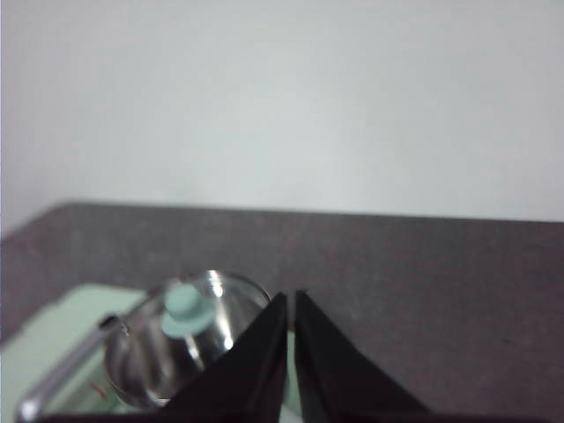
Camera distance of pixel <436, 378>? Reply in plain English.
I'd estimate 0.457 m.

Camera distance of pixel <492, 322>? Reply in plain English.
I'd estimate 0.517 m.

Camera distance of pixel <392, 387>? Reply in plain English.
I'd estimate 0.073 m.

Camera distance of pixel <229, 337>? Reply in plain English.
I'd estimate 0.395 m.

